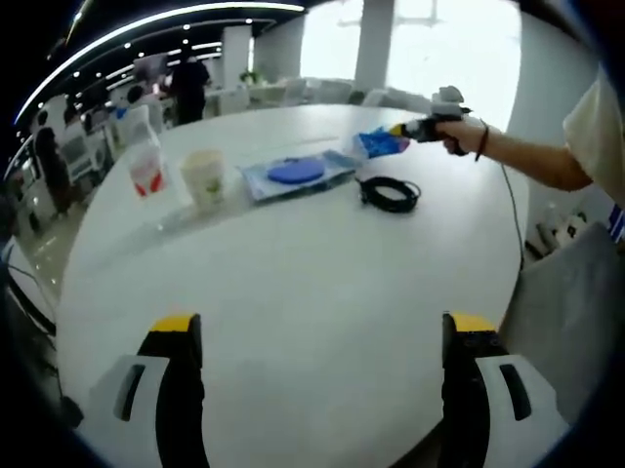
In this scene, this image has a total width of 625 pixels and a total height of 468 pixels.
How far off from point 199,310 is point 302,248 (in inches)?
5.30

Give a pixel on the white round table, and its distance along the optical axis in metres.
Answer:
(293,283), 0.204 metres

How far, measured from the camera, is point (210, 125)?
689 mm

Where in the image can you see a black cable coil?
(391,193)

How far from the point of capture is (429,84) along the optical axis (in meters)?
1.823

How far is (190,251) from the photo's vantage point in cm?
22.0

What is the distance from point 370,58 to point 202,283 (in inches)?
131.94

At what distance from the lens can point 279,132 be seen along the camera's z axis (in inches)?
23.15

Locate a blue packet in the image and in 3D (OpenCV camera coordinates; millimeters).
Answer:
(381, 143), at (134, -188, 420)

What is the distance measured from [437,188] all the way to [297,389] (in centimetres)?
43.6

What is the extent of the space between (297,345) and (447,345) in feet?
0.397

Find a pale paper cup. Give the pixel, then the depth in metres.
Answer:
(207,177), 0.238 metres

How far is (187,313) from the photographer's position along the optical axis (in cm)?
16.0

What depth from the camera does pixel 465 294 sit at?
7.82 inches

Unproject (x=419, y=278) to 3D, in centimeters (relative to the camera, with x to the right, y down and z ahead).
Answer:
(11.5, 5.8, 21.7)

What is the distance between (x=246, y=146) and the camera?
48.1 centimetres

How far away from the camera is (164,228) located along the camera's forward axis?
24.2cm

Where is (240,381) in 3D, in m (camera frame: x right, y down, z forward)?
(-0.064, 0.123, 0.124)

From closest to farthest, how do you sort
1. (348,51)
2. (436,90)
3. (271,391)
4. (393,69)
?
1. (271,391)
2. (436,90)
3. (393,69)
4. (348,51)

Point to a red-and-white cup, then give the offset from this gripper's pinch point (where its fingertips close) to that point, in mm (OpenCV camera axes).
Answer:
[146, 174], offset (-210, -117, 57)

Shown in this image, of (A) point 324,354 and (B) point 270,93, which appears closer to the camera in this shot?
(A) point 324,354

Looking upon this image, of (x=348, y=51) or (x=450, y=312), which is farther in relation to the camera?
(x=348, y=51)

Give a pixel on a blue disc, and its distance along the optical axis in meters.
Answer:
(296,174), 0.352 meters
